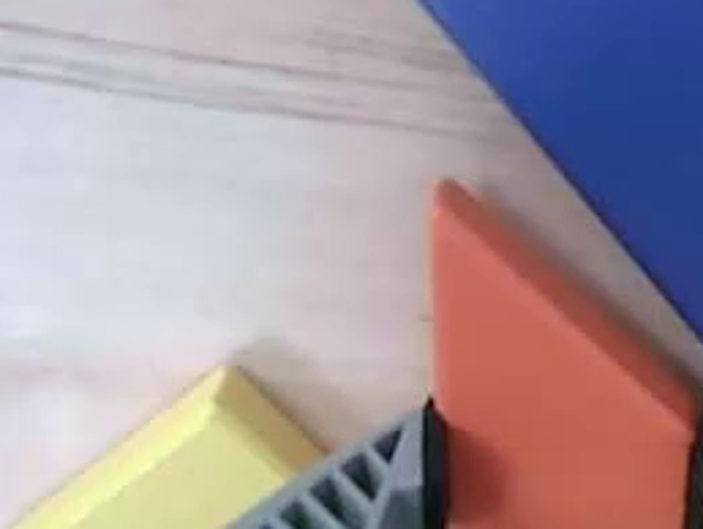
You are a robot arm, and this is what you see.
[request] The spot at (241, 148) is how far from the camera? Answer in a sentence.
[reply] The spot at (241, 148) appears at a camera distance of 11.9cm.
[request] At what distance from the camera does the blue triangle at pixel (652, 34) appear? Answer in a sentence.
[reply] From the lens, the blue triangle at pixel (652, 34) is about 10.9cm away.
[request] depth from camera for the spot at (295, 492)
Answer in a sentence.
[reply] Measured from the camera, the spot at (295, 492) is 11.2cm away.
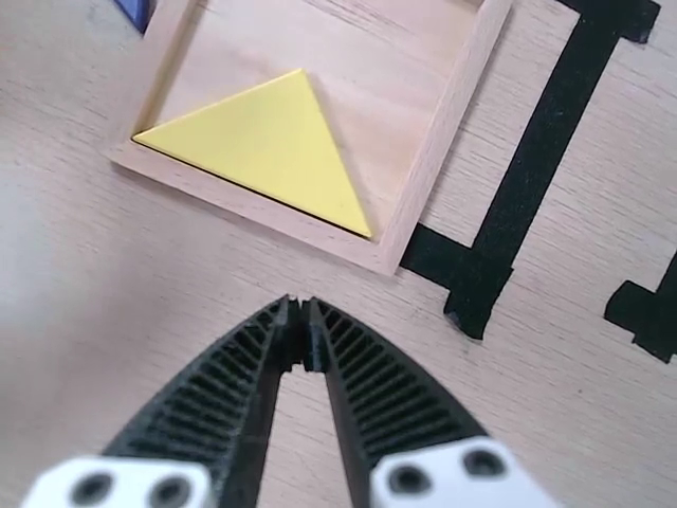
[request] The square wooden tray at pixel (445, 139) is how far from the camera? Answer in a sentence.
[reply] The square wooden tray at pixel (445, 139) appears at a camera distance of 18.6cm.
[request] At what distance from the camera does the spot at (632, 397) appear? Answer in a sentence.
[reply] From the lens, the spot at (632, 397) is about 20.2cm away.
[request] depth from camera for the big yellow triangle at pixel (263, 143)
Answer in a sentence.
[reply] Measured from the camera, the big yellow triangle at pixel (263, 143) is 17.9cm away.
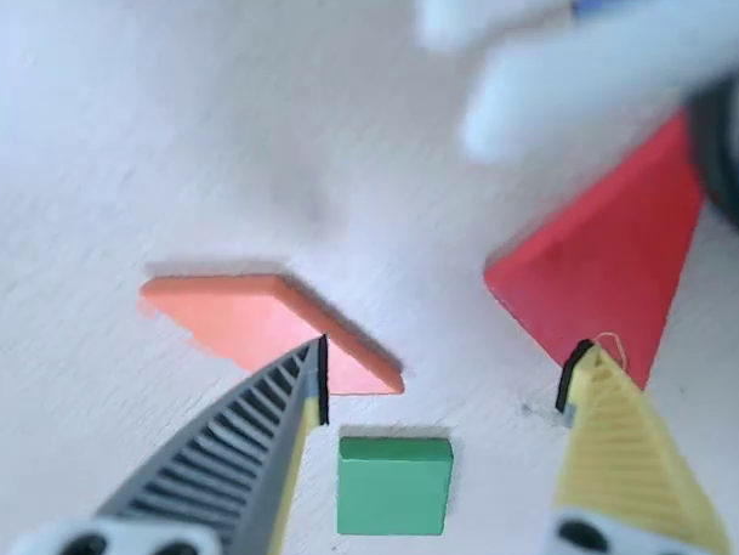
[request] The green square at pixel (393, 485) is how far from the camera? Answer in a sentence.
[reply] The green square at pixel (393, 485) appears at a camera distance of 16.4cm.
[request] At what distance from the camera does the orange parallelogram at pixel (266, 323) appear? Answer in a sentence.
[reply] From the lens, the orange parallelogram at pixel (266, 323) is about 13.9cm away.
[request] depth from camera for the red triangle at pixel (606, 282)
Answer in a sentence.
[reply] Measured from the camera, the red triangle at pixel (606, 282) is 14.2cm away.
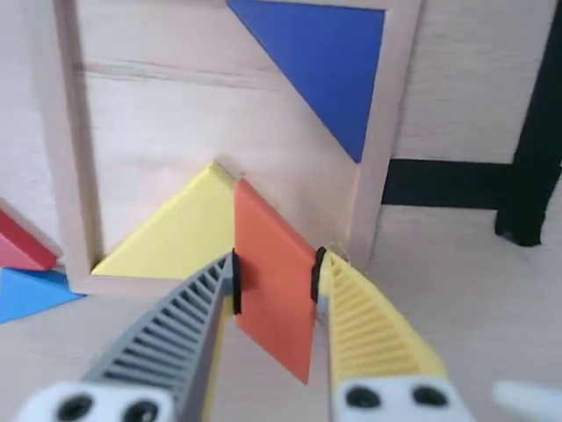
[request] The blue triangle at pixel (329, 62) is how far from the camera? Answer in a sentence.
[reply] The blue triangle at pixel (329, 62) appears at a camera distance of 13.1cm.
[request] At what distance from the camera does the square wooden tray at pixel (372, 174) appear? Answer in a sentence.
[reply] From the lens, the square wooden tray at pixel (372, 174) is about 14.7cm away.
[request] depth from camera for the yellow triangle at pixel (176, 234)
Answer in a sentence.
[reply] Measured from the camera, the yellow triangle at pixel (176, 234) is 16.0cm away.
